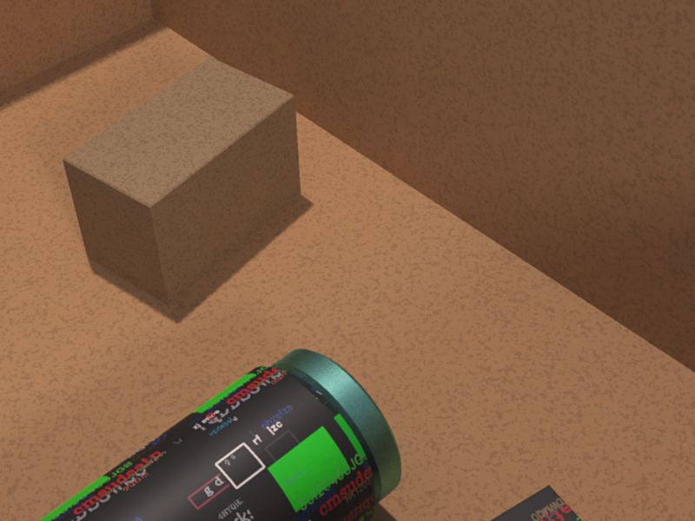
Query: Depth to the box @ (186, 177), please. Roughly is fine.
Result: The box @ (186, 177) is at a depth of 53 centimeters.
Query: the depth at point (213, 65)? Roughly is fine.
Result: From the look of it, point (213, 65) is 60 centimeters from the camera.
Query: If I drew a straight line from the jar @ (258, 455) to the box @ (186, 177), how long would it be? Roughly is fine.
Result: The vector from the jar @ (258, 455) to the box @ (186, 177) has a length of 17 centimeters.
Query: distance between point (213, 65) and point (222, 25)? Roughly is fine.
Result: The actual distance between point (213, 65) and point (222, 25) is close to 10 centimeters.
Query: What's the distance to the jar @ (258, 455) from the camera position? Roughly is fine.
Result: From the look of it, the jar @ (258, 455) is 41 centimeters from the camera.
Query: Check which of point (227, 49) and point (506, 346) is farther from the camera.
Result: In this photo, of point (227, 49) and point (506, 346), the more distant one is point (227, 49).
Query: What distance is there between point (522, 195) and point (506, 346)? Roughly is fine.
Result: The actual distance between point (522, 195) and point (506, 346) is close to 8 centimeters.
Query: Which lies at a shorter distance from the camera: point (292, 507) or point (222, 25)?
Result: Looking at point (292, 507) and point (222, 25), what sits nearer the lens is point (292, 507).
